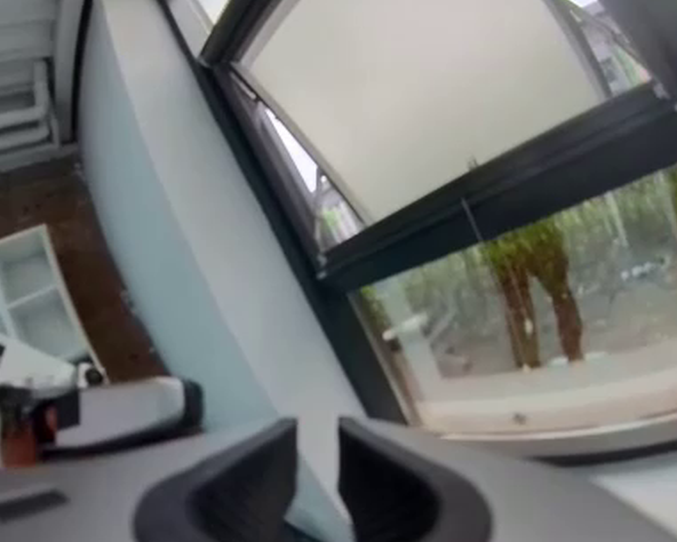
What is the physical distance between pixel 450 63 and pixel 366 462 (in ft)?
2.713

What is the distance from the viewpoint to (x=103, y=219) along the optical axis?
117.3 centimetres

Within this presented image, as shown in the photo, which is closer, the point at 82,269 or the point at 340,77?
the point at 340,77

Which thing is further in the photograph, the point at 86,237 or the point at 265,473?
the point at 86,237

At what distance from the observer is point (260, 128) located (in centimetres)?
75.0

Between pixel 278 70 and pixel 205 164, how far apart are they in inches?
16.19

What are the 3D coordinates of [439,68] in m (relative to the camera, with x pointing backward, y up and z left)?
(-0.593, 0.526, -0.271)

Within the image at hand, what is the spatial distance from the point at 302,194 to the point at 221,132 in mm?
322

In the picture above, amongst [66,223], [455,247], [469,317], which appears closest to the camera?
[455,247]

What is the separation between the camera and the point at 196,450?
2.59 inches

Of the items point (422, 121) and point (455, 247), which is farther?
point (422, 121)

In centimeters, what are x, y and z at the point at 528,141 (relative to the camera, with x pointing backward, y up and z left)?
(-37.7, 21.5, -31.6)

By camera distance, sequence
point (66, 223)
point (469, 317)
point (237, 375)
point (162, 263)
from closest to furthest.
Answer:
point (237, 375) → point (162, 263) → point (469, 317) → point (66, 223)

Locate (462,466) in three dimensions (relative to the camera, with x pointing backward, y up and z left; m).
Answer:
(-0.065, -0.057, -0.038)

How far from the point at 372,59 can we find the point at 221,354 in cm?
89.7

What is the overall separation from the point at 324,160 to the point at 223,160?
33.8 cm

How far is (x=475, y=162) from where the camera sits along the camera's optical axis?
69.6cm

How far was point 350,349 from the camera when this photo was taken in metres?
0.754

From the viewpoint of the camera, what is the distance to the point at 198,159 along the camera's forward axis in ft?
2.087

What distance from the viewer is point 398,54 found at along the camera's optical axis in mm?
607

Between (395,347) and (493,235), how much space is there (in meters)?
0.612

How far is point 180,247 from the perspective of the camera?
567 mm

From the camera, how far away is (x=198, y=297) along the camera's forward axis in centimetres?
59.7
